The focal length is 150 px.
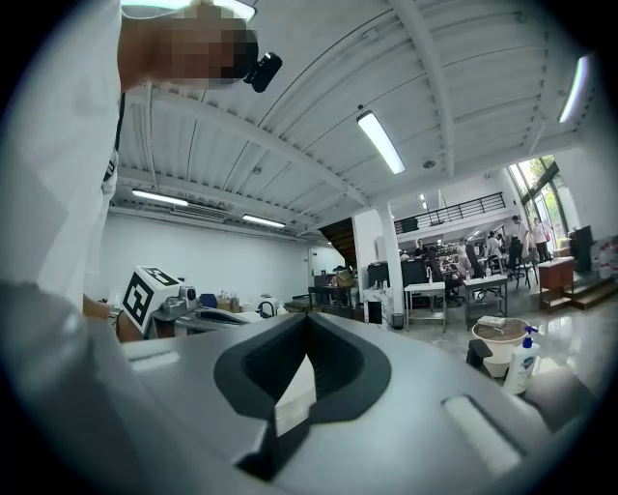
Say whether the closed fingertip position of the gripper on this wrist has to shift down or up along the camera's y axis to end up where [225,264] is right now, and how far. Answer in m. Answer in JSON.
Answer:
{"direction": "down", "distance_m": 0.546}

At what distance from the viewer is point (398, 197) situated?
2.81m

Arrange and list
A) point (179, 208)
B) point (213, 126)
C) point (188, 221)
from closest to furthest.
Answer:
point (213, 126), point (179, 208), point (188, 221)

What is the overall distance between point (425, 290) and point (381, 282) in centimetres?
93.1

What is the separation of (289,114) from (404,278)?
3510 mm

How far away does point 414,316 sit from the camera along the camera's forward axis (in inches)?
85.85

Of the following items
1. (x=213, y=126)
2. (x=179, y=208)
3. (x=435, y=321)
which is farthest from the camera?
(x=179, y=208)

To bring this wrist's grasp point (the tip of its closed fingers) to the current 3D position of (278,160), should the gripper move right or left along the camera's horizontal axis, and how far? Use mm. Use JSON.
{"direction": "left", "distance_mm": 480}

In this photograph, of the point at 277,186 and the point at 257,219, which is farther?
the point at 257,219

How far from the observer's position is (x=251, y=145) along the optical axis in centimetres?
173.5

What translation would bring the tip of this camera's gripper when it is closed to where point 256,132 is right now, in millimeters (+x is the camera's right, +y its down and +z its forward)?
(-624, -1371, 1321)

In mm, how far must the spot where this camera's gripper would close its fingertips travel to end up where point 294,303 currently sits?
5135

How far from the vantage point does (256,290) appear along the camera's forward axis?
4405mm

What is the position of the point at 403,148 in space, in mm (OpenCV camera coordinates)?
(1445, -1481, 1791)

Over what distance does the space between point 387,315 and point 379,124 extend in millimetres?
2864

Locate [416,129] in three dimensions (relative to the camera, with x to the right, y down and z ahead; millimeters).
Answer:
(1459, -1570, 1409)

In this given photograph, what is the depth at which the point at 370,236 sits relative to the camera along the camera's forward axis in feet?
13.58

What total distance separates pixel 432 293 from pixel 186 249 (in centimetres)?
571.2

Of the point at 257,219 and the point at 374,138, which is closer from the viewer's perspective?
the point at 374,138

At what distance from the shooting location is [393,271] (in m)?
2.75

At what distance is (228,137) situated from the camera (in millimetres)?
1542

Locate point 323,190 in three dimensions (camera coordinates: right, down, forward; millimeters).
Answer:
(290, -1157, 3057)

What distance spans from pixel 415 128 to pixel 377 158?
75.8 centimetres

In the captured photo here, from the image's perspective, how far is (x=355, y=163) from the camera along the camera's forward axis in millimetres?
2211

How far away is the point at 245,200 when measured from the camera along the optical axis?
3055mm

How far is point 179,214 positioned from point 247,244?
220.1cm

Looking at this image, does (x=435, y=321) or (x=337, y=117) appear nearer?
(x=337, y=117)
